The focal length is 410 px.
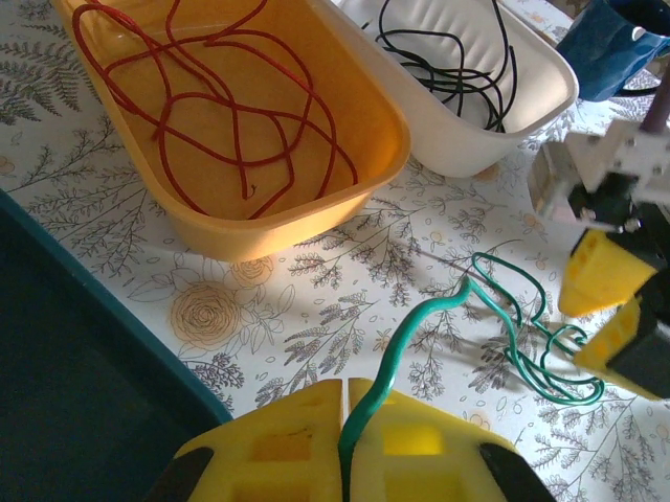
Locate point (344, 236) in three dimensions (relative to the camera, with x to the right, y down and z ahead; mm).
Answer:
(4, -10, 289)

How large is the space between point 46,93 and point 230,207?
0.518ft

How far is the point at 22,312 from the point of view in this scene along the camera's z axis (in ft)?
0.693

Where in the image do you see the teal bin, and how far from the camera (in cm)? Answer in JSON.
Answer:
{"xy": [63, 387], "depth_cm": 20.0}

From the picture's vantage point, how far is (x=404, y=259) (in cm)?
29.1

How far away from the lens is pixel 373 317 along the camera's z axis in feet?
0.867

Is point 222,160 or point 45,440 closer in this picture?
point 45,440

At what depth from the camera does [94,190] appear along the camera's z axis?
25.9cm

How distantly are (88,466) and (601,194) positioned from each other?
25.9 cm

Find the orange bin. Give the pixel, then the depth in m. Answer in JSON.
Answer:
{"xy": [314, 220], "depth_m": 0.232}

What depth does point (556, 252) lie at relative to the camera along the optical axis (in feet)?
1.083

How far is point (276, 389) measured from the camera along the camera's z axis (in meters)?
0.229

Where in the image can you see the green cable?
[394, 345]

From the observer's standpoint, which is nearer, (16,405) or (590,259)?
(16,405)

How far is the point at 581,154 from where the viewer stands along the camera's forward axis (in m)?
0.175

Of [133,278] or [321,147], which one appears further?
[321,147]

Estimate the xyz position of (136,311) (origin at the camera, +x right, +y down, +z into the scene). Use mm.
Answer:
(-115, 34, 231)

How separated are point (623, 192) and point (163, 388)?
0.222 m

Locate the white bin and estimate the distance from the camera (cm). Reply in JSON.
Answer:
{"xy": [470, 145], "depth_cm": 29.4}

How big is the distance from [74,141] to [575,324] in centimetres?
37.7

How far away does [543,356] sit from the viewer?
279 mm
